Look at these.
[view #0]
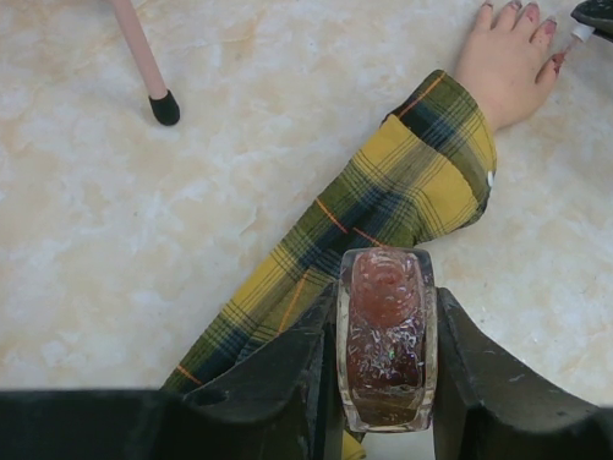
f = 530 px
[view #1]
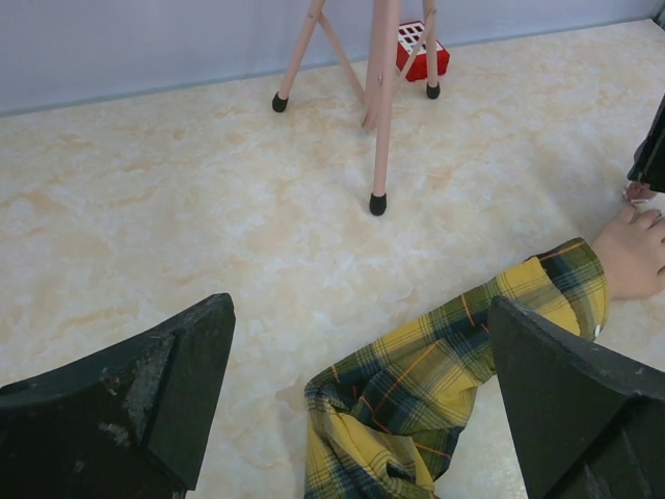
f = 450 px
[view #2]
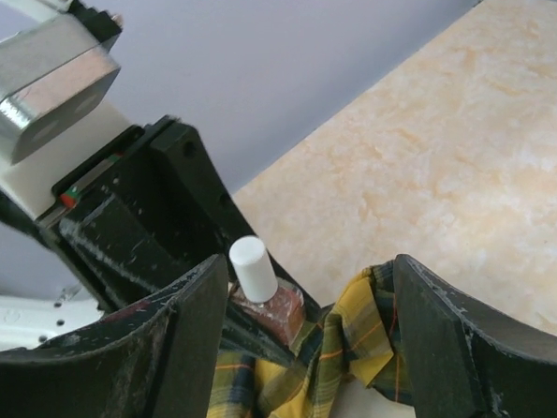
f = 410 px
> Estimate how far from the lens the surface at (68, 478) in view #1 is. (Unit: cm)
~7.0 cm
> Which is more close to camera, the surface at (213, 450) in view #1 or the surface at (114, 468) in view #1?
The surface at (114, 468) in view #1
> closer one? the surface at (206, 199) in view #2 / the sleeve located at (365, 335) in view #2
The surface at (206, 199) in view #2
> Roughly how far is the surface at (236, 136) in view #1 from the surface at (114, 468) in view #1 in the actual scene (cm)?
~54.8 cm
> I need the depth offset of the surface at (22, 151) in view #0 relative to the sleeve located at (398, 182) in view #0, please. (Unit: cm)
~7.1 cm
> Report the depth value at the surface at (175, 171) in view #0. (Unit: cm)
~42.9 cm
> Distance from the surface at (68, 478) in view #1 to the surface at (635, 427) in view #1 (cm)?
~8.7 cm
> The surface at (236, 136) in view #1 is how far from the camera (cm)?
~59.1 cm
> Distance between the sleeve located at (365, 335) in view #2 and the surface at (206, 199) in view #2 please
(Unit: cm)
~24.7 cm
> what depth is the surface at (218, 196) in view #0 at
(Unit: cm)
~42.2 cm
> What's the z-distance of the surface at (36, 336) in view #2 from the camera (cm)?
~40.6 cm
